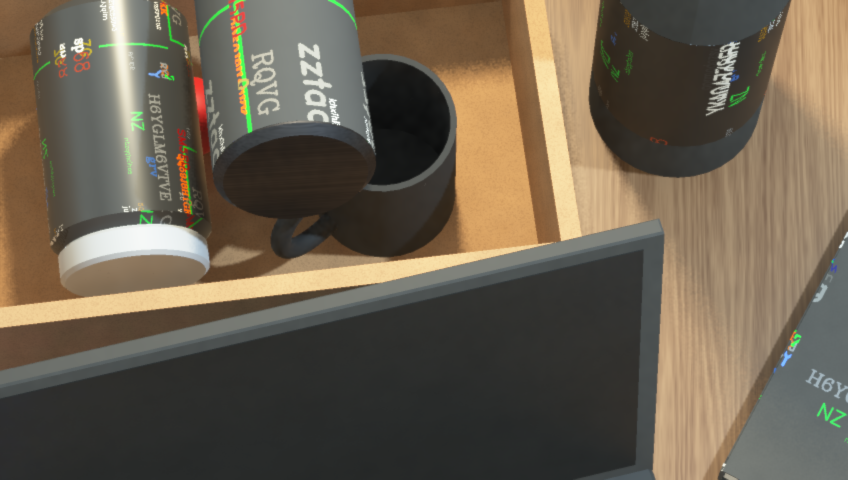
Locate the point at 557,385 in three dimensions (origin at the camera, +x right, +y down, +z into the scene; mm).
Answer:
(60, 65, 1205)

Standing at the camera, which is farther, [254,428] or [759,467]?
[759,467]

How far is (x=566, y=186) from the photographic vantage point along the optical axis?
1234 mm

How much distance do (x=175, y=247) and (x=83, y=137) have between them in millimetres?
68

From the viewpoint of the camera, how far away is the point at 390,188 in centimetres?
126.7

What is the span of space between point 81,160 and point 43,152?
3.2 centimetres

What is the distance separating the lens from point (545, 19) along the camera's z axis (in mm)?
1265

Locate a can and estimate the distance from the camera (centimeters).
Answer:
(285, 104), 119.4 centimeters

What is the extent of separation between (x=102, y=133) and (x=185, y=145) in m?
0.04

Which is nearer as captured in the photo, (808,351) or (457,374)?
(457,374)

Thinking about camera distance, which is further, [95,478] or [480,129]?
[480,129]

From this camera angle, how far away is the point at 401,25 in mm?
1394

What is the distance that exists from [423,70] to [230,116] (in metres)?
0.12

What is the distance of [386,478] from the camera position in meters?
1.24

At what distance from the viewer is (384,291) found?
1109mm

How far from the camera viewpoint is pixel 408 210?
1.29 meters

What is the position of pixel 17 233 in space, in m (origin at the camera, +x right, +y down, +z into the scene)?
(-0.204, -0.003, 1.352)

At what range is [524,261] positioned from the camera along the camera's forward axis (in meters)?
1.11
